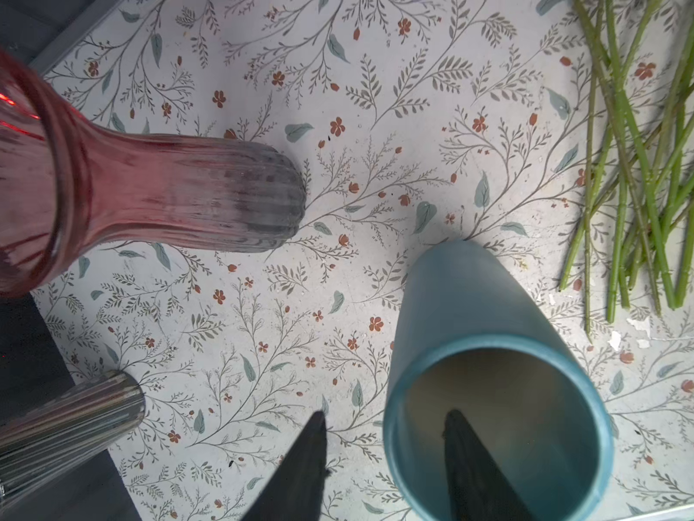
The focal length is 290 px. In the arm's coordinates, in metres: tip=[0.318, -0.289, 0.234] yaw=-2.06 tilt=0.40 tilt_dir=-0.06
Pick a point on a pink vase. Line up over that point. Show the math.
Pink vase: pixel (70, 185)
Where the gripper would land: (385, 422)
Error right in the picture ≈ -0.126 m
Error up in the picture ≈ 0.077 m
Picture right, in the arm's axes = (cos(yaw), sin(yaw)) = (cos(-2.06), sin(-2.06)) = (-0.470, -0.883)
Picture up, in the arm's axes = (-sin(yaw), cos(yaw)) = (0.883, -0.470)
Move = error right * picture right + error up * picture up = -0.126 * (-0.470, -0.883) + 0.077 * (0.883, -0.470) = (0.127, 0.075) m
Goal = tip + move = (0.318, -0.289) + (0.127, 0.075) = (0.445, -0.214) m
Length of the move = sqrt(0.127^2 + 0.075^2) = 0.147 m
Already lined up (within 0.02 m)? 0.147 >= 0.02, so no
